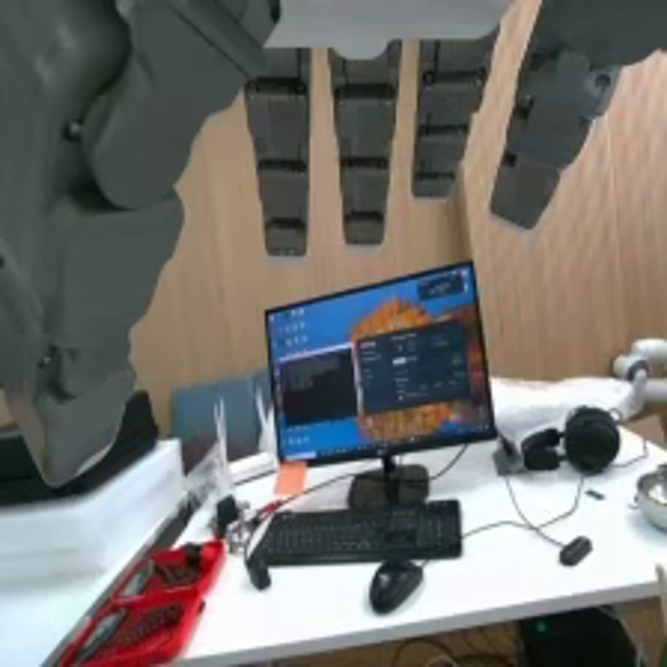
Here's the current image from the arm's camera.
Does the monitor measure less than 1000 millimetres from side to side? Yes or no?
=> yes
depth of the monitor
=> approximately 1019 millimetres
